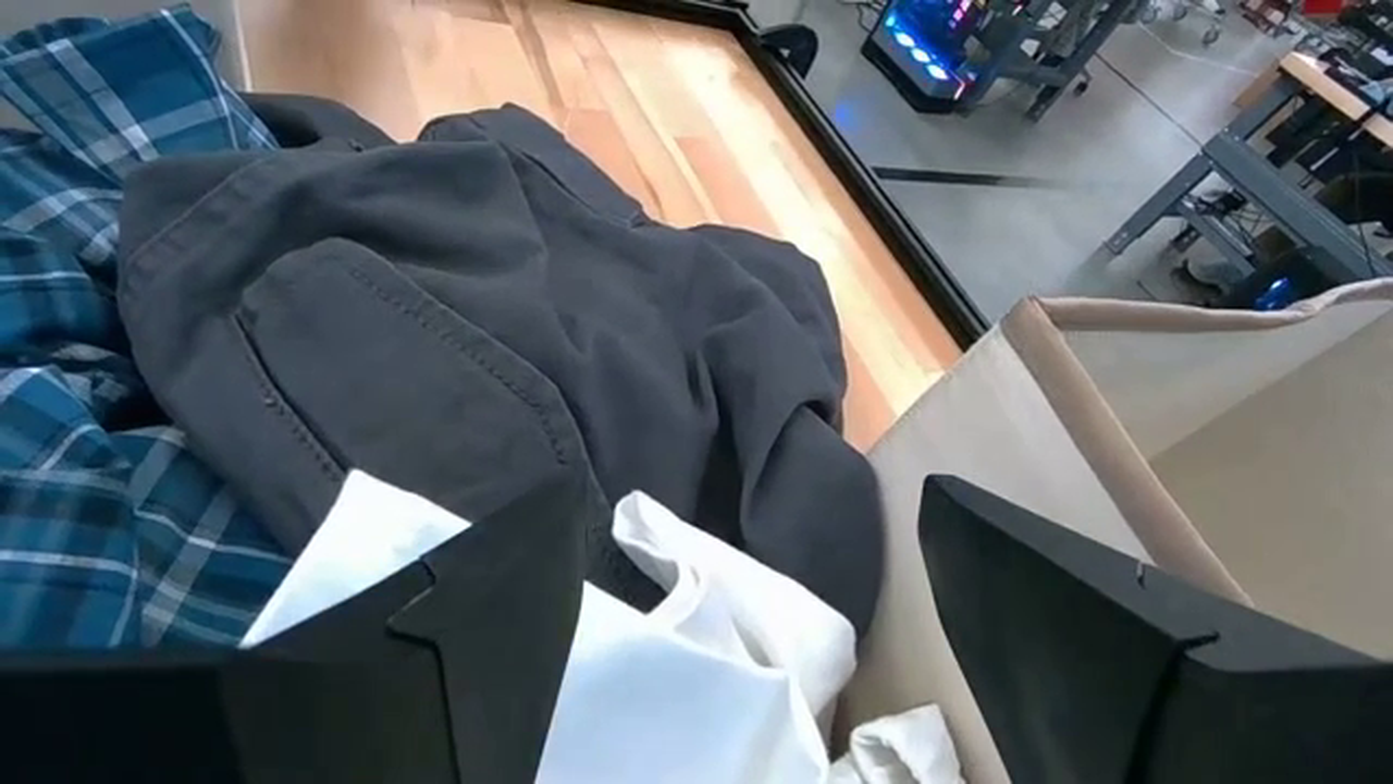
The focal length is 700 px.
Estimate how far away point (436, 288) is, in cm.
19.4
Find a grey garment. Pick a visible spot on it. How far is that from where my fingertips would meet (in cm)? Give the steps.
Where the fingertips would meet: at (765, 509), depth ≈ 10.9 cm
Grey garment: at (418, 314), depth ≈ 18.7 cm
Ahead = object depth - fingertip depth = 18.7 - 10.9 = 7.8 cm
Right of the fingertips ≈ -8.5 cm
Down from the fingertips ≈ -3.8 cm
Total distance = sqrt(ahead^2 + right^2 + down^2) = sqrt(7.8^2 + (-8.5)^2 + (-3.8)^2) = 12.1 cm
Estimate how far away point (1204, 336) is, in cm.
20.9
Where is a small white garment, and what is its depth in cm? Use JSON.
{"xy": [704, 678], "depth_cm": 14.9}
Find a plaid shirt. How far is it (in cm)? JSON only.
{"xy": [142, 565], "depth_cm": 14.9}
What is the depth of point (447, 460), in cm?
17.5
